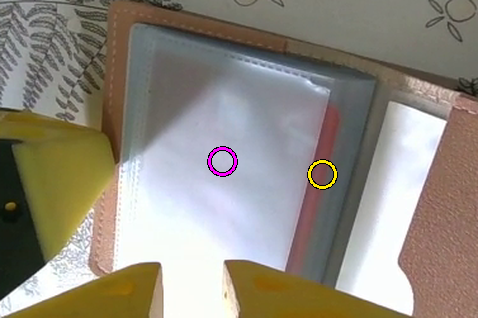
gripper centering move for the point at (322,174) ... Right: 3.1 cm / up: 0.5 cm
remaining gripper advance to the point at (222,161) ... 4.5 cm
